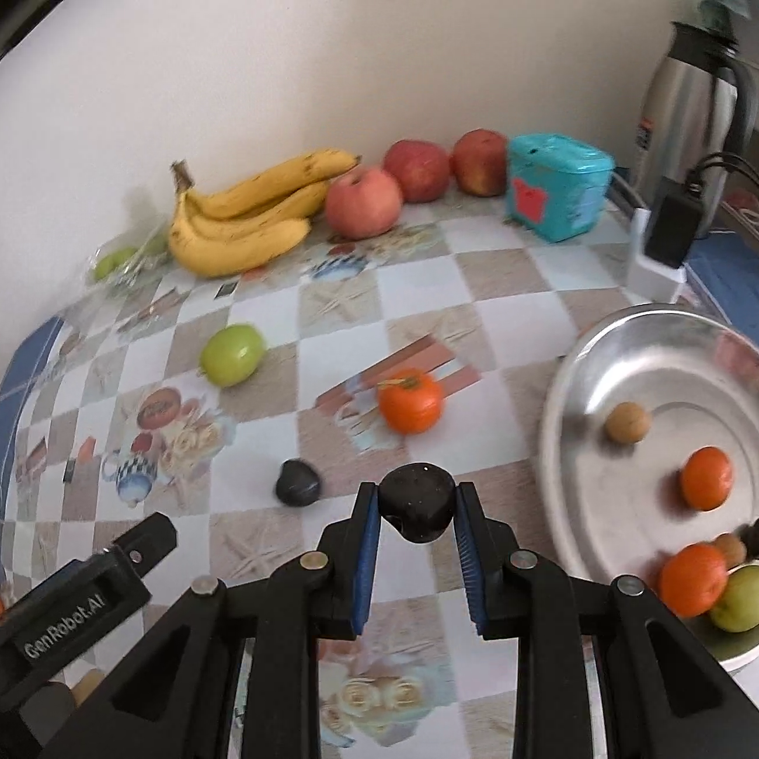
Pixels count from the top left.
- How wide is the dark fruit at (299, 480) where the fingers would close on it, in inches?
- Probably around 0.9 in.
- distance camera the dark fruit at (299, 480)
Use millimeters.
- Roughly 180 mm.
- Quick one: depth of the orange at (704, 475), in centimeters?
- Estimated at 14.5 cm.
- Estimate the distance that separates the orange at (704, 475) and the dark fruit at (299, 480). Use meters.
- Straight line: 0.223 m.
